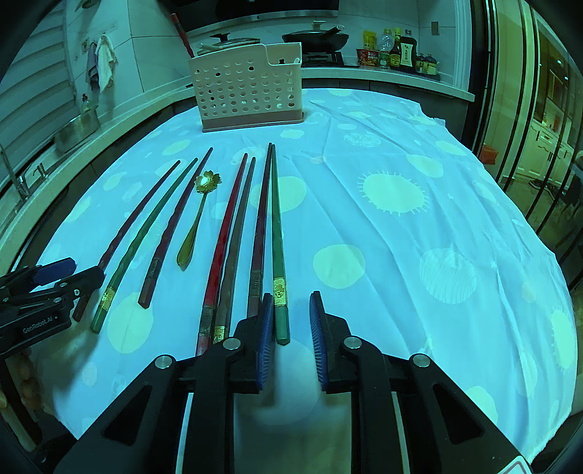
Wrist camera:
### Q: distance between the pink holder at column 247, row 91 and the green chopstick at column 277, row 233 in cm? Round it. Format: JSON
{"estimate_cm": 27}

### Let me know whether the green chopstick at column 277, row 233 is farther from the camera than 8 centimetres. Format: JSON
{"estimate": true}

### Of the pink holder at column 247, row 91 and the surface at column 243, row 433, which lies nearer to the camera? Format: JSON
{"estimate": "surface at column 243, row 433"}

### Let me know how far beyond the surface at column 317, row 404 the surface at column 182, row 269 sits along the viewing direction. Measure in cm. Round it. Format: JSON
{"estimate_cm": 6}

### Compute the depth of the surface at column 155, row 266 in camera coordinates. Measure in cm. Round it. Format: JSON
{"estimate_cm": 15}

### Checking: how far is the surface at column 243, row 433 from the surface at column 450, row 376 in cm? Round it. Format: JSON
{"estimate_cm": 11}

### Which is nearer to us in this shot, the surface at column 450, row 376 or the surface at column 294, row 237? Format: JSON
{"estimate": "surface at column 450, row 376"}

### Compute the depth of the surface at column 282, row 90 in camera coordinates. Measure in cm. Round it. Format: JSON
{"estimate_cm": 30}

